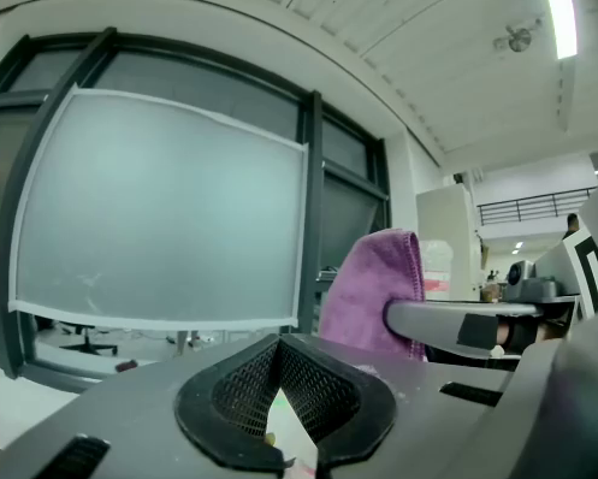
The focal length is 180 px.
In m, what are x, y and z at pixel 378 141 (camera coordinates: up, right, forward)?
(1.102, 0.917, 1.882)

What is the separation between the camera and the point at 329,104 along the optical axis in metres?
1.46

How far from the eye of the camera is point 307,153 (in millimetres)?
1248

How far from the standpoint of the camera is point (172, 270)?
744 mm

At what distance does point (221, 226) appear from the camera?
90.7cm

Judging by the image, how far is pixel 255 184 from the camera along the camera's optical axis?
104.5 centimetres

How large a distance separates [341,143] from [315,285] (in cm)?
137.3

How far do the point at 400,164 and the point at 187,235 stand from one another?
6.454 feet

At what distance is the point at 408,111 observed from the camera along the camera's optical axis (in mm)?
1615

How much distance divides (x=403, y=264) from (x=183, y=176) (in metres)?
1.01

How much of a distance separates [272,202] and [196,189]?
45.1 cm

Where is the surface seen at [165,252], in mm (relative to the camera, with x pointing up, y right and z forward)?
(-59, -637, 732)

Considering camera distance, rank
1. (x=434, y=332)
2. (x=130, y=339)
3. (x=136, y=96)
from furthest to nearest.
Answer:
(x=130, y=339)
(x=136, y=96)
(x=434, y=332)

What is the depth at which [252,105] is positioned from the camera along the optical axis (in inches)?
45.44

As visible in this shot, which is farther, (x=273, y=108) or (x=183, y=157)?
(x=273, y=108)

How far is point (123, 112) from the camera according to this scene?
609 millimetres

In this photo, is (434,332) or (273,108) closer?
(434,332)

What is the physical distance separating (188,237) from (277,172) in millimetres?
684

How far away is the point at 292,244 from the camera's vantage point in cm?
116.1

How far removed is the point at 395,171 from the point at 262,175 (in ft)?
4.59

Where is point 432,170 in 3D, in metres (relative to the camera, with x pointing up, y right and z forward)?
(0.894, 1.753, 2.072)

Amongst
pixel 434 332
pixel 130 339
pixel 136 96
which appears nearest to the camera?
pixel 434 332

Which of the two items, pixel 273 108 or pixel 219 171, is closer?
pixel 219 171
